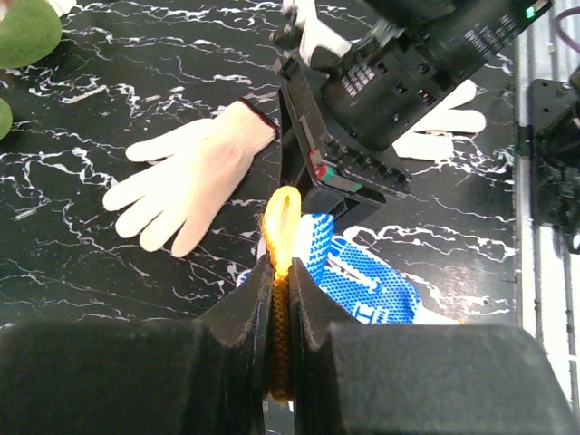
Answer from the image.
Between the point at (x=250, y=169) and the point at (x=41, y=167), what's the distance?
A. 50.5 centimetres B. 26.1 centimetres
B
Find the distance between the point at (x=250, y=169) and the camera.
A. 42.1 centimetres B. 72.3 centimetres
A
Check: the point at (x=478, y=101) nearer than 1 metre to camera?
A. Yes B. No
A
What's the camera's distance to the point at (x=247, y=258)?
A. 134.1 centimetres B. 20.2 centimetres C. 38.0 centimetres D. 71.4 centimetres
C
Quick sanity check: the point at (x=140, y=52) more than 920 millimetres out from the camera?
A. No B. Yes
A
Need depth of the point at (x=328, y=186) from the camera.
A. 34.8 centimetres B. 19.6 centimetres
B
